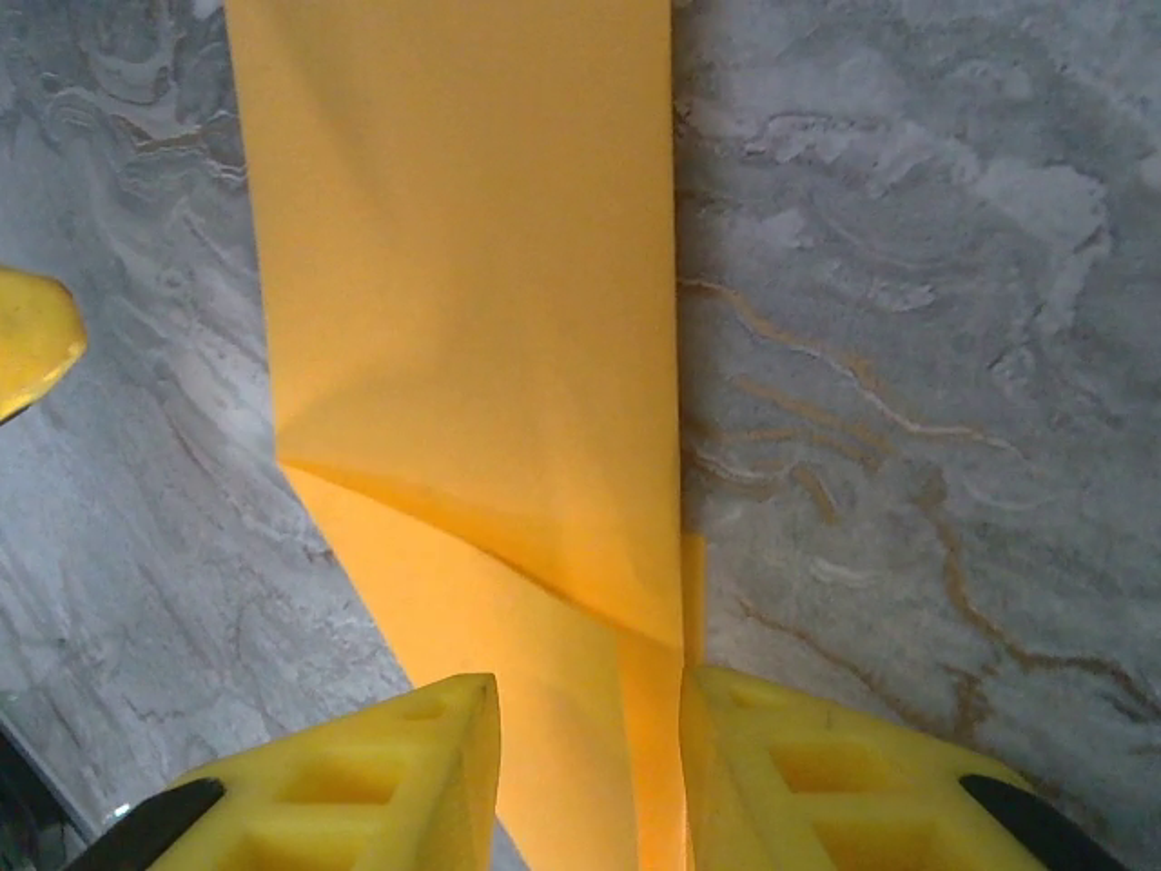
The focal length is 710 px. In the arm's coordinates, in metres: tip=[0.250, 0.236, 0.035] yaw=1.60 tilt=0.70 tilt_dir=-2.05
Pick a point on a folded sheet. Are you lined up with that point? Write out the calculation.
Folded sheet: at (472, 311)
Where the gripper would land if lowered straight down: (662, 654)
Error right in the image ≈ -0.035 m
Error up in the image ≈ 0.053 m
Image right, in the arm's axes = (cos(yaw), sin(yaw)) = (cos(1.60), sin(1.60)) = (-0.029, 1.000)
Image up, in the arm's axes = (-sin(yaw), cos(yaw)) = (-1.000, -0.029)
Move = error right × image right + error up × image up = -0.035 × (-0.029, 1.000) + 0.053 × (-1.000, -0.029) = (-0.052, -0.037) m
New position = tip + move = (0.250, 0.236) + (-0.052, -0.037) = (0.198, 0.199) m
Length of the move = √((-0.052)² + (-0.037)²) = 0.064 m
Lined up (within 0.02 m)? 0.064 ≥ 0.02, so no
